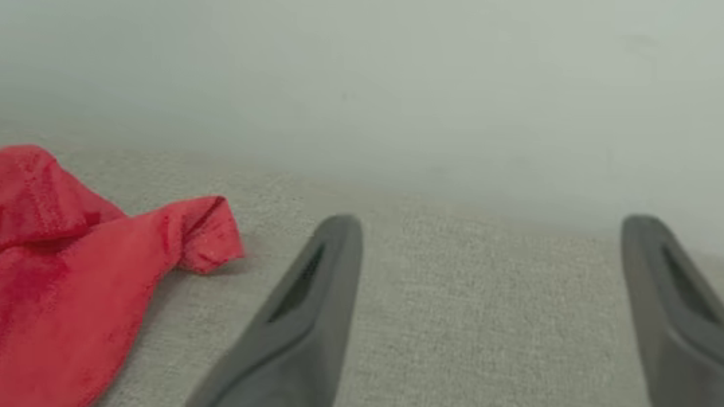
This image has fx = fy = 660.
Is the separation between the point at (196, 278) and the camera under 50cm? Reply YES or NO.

YES

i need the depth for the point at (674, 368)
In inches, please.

Approx. 3.0in

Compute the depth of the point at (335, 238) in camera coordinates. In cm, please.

Approx. 10.3cm

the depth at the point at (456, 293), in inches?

Approx. 12.8in

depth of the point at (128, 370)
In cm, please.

Approx. 27.1cm

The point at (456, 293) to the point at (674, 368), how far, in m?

Approx. 0.251m

